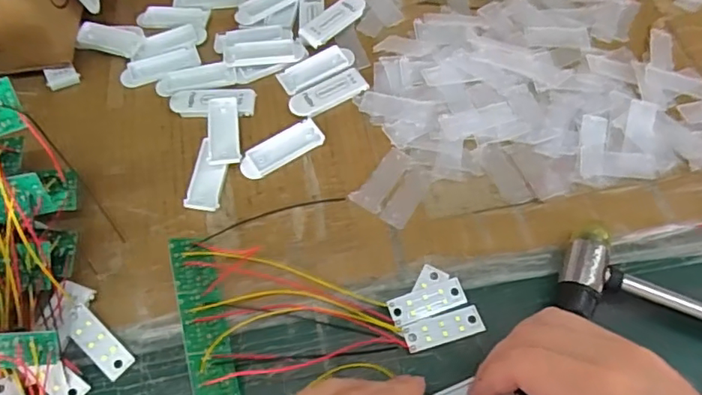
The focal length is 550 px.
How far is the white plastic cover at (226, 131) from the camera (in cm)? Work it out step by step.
Endpoints: (221, 97), (225, 164)
True size ≈ 4.5 cm
Size in pixels = sqrt((225 - 221)^2 + (164 - 97)^2) = 67 px
Distance = focal length * true size / size in pixels = 550 * 4.5 / 67 = 36.9 cm
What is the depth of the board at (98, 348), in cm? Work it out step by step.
Endpoints: (72, 315), (125, 371)
True size ≈ 4.3 cm
Size in pixels = sqrt((125 - 72)^2 + (371 - 315)^2) = 77 px
Distance = focal length * true size / size in pixels = 550 * 4.3 / 77 = 30.7 cm
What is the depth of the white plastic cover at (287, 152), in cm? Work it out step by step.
Endpoints: (240, 172), (319, 128)
True size ≈ 6.1 cm
Size in pixels = sqrt((319 - 240)^2 + (172 - 128)^2) = 90 px
Distance = focal length * true size / size in pixels = 550 * 6.1 / 90 = 37.3 cm
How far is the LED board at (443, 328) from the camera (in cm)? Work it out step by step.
Endpoints: (405, 340), (480, 317)
True size ≈ 4.5 cm
Size in pixels = sqrt((480 - 405)^2 + (340 - 317)^2) = 78 px
Distance = focal length * true size / size in pixels = 550 * 4.5 / 78 = 31.7 cm
